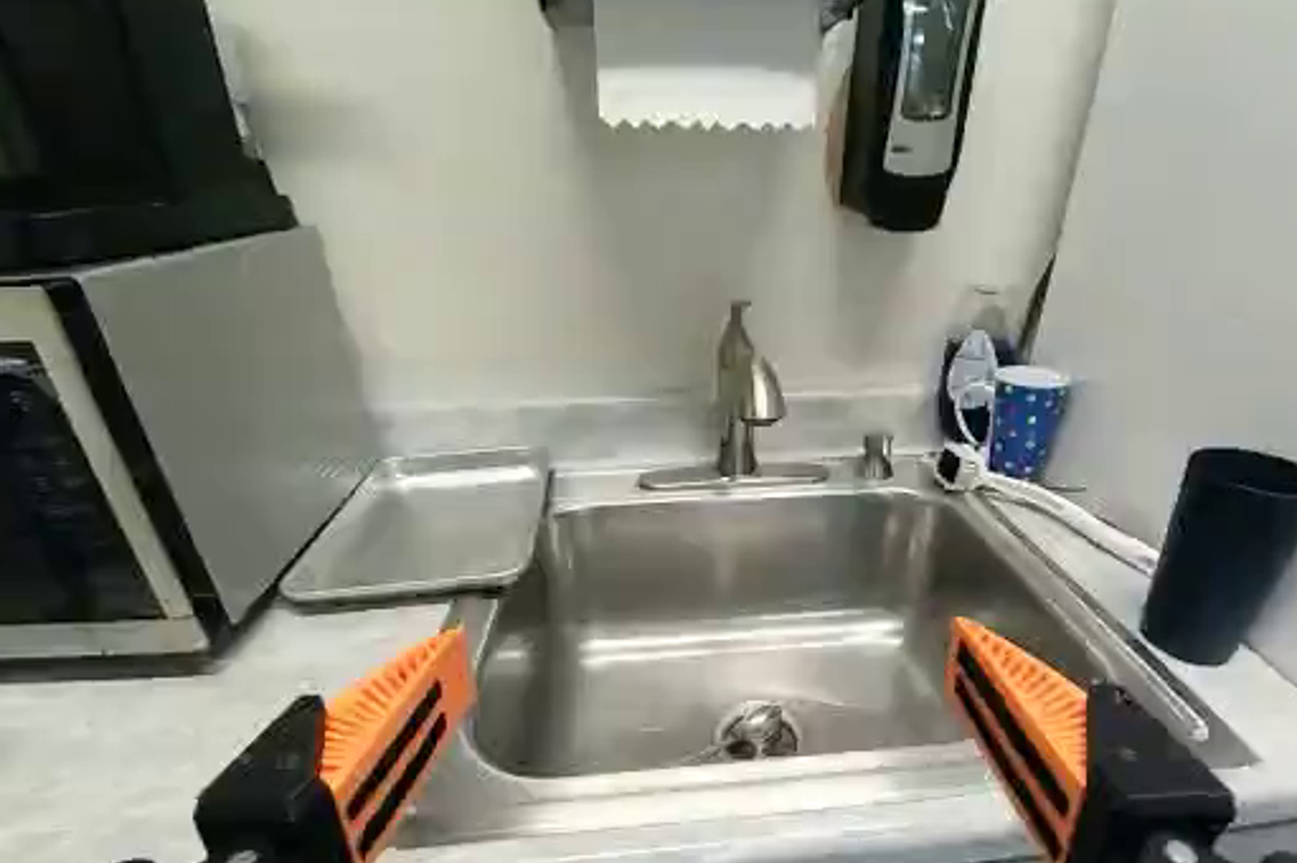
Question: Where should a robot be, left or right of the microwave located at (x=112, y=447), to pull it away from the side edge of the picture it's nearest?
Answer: right

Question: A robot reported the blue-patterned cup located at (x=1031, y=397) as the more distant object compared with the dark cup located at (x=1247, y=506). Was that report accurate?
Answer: yes

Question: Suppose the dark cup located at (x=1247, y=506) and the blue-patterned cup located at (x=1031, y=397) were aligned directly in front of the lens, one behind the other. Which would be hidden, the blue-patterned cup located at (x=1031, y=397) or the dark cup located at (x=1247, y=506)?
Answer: the blue-patterned cup

